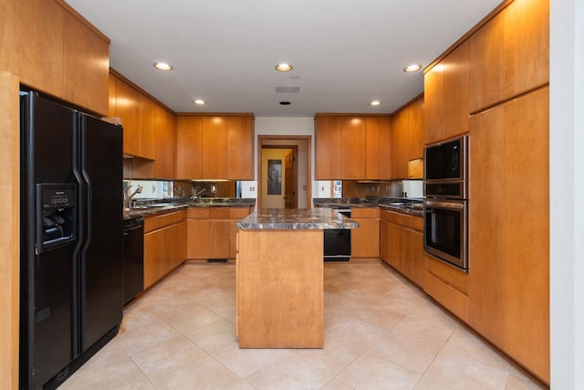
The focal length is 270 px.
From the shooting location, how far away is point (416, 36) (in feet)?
7.27

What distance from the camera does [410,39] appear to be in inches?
89.4

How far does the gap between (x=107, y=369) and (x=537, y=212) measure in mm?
2768

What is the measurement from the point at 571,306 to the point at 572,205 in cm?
49

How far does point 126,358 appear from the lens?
1.82 meters

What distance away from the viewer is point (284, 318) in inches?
74.8

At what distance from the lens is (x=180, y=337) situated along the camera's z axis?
208 cm

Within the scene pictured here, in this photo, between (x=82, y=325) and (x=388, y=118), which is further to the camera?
(x=388, y=118)

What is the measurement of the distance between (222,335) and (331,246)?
7.88ft

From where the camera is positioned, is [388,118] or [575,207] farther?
[388,118]

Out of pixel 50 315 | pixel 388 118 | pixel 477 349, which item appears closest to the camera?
pixel 50 315

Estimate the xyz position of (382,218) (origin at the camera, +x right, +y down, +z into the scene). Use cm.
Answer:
(137, 36, 411)

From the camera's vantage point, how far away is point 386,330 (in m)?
2.19

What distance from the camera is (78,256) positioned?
1.68 meters

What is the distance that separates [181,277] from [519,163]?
11.8 ft

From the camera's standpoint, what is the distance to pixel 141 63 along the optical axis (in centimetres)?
269

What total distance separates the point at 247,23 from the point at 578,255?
8.04 ft

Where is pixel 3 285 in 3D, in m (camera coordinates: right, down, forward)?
(-1.37, 0.43, 1.30)

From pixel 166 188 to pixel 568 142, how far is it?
4503 mm

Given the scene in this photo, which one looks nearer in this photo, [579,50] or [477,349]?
[579,50]

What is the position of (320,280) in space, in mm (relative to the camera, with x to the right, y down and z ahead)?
(200, 596, 1896)

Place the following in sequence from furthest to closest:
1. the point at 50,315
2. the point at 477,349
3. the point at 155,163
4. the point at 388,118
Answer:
the point at 388,118, the point at 155,163, the point at 477,349, the point at 50,315

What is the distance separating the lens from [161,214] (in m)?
3.27
